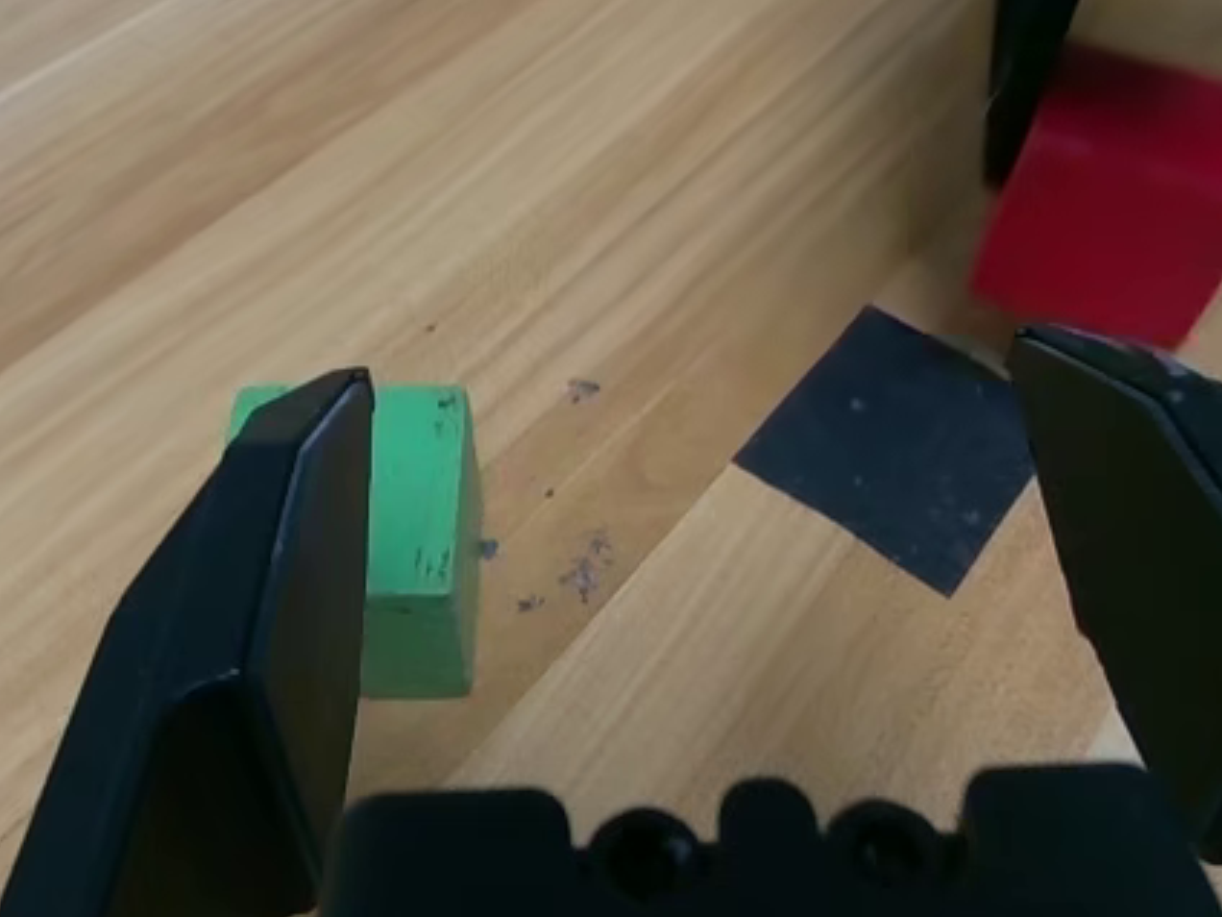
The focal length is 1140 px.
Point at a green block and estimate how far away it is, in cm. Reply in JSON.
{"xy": [422, 494], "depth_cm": 17.8}
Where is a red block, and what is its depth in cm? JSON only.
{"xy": [1134, 203], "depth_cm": 19.5}
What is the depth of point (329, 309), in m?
0.256
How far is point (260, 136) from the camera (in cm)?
29.5
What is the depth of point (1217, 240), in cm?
19.3
